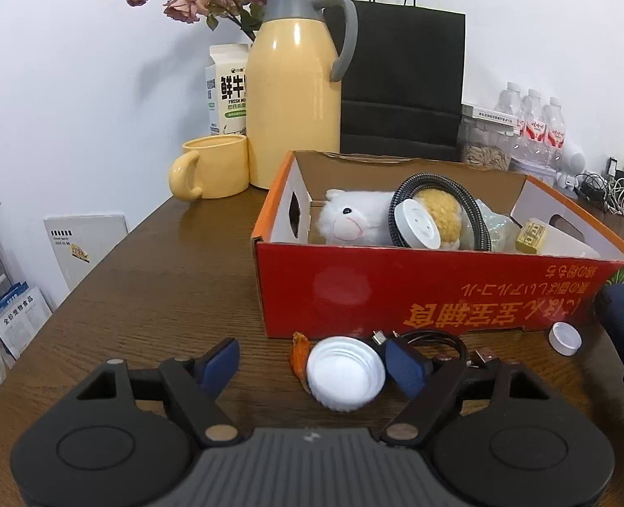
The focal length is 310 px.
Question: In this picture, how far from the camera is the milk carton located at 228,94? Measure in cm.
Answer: Approximately 43.7 centimetres.

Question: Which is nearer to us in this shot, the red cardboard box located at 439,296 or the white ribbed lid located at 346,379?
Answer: The white ribbed lid.

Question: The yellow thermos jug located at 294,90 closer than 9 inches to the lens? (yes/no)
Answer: No.

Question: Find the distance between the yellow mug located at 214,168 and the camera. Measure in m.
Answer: Approximately 0.390 metres.

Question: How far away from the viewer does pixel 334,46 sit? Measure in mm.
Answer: Approximately 357 millimetres.

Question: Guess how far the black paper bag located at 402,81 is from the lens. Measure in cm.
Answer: Approximately 46.3 centimetres.

